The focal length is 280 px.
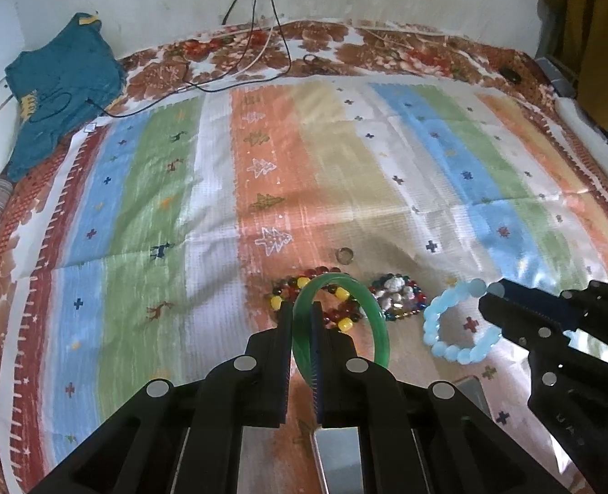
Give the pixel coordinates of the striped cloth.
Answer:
(340, 162)

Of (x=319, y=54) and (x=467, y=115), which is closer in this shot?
(x=467, y=115)

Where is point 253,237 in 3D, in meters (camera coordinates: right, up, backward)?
(-0.060, 0.011, -0.325)

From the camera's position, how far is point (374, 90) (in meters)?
0.54

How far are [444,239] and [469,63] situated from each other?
788mm

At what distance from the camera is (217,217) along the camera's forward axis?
1.112 feet

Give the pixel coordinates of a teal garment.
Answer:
(60,84)

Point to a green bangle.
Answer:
[374, 314]

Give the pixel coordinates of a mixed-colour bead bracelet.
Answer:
(399, 295)

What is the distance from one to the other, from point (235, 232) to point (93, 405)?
26.7 centimetres

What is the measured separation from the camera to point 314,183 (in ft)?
1.23

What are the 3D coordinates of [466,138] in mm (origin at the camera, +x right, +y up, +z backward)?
(325, 214, -460)

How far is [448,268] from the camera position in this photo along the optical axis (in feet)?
0.99

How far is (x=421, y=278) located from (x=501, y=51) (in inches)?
43.63

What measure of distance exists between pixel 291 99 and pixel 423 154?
0.905ft

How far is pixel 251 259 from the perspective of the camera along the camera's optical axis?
0.31m

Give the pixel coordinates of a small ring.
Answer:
(344, 254)

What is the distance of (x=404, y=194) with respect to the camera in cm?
36.5

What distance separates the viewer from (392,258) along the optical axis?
1.022 ft

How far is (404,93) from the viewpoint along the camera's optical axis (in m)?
0.55

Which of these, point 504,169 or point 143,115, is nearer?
point 504,169

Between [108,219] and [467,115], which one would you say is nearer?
[108,219]
